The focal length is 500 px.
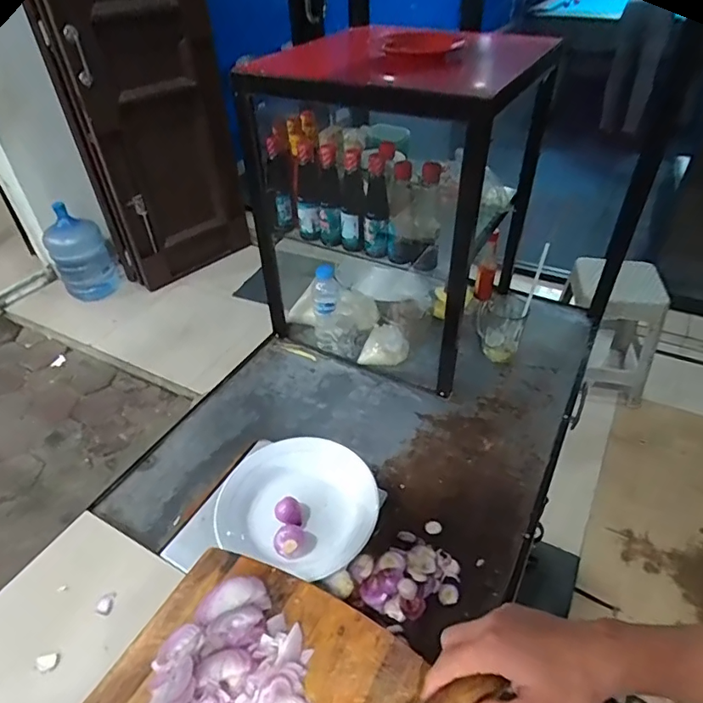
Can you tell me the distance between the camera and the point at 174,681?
1.411 ft

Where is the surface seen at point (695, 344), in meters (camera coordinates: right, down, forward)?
(1.552, -0.033, 2.234)

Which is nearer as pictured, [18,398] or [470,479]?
[470,479]

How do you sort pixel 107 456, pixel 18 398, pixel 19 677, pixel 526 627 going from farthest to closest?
1. pixel 18 398
2. pixel 107 456
3. pixel 19 677
4. pixel 526 627

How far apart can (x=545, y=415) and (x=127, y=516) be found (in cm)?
70.0

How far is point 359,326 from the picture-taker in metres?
1.009

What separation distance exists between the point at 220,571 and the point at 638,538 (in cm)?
152.2

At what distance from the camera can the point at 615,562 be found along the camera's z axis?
1.521 meters

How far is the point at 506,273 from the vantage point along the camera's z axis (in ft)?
3.818

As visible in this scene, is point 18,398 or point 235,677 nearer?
point 235,677

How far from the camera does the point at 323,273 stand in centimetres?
89.1

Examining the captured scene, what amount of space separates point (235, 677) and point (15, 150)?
2.647m

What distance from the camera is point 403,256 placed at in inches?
30.18

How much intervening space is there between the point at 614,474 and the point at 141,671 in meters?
1.667

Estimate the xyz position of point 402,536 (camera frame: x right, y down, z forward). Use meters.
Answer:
(0.071, 0.260, 0.698)

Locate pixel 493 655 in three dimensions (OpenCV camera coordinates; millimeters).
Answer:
(104, 223, 363)

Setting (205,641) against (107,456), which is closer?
(205,641)

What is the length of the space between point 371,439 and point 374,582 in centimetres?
26.4

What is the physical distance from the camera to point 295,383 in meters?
0.947

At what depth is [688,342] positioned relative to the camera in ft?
7.354

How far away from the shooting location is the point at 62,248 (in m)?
2.492

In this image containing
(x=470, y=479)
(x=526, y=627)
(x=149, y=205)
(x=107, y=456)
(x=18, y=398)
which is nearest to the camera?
(x=526, y=627)

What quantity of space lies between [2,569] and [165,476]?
1.281m
